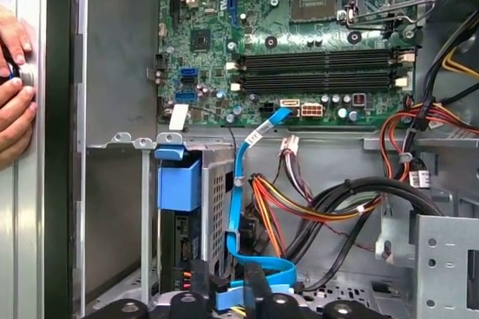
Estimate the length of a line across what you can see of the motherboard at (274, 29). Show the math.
Real span ≈ 24.3 cm
Opposite edges: (158, 29), (416, 29)
Apparent span = 416 - 158 = 258 px
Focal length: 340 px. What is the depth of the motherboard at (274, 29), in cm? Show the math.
Depth = focal length × real span / apparent span = 340 × 24.3 / 258 = 32.0 cm
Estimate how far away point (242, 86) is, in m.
0.334
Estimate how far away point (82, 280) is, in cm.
22.3
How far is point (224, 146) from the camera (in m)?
0.273
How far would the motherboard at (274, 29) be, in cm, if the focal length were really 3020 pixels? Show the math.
Depth = focal length × real span / apparent span = 3020 × 24.3 / 258 = 284.4 cm
